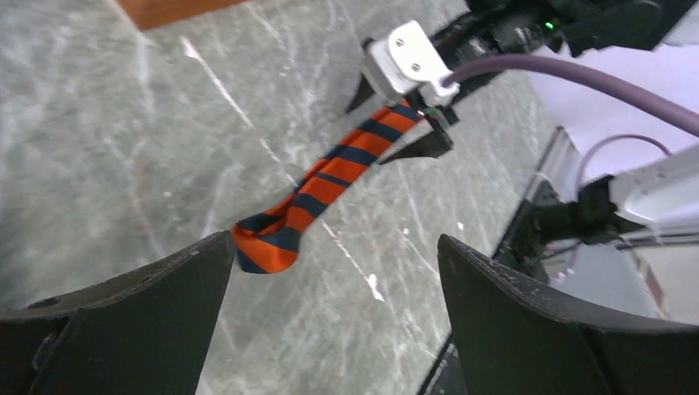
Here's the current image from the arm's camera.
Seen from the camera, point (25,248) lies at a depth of 23.0 centimeters.
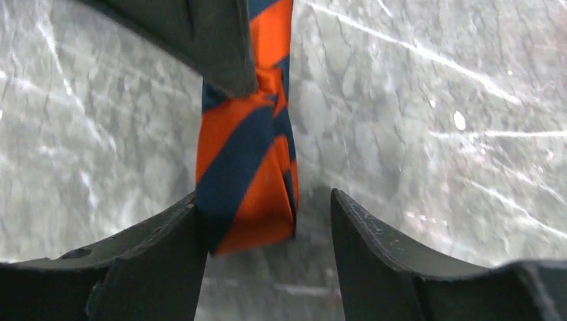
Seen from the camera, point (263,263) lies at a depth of 15.1 centimeters.
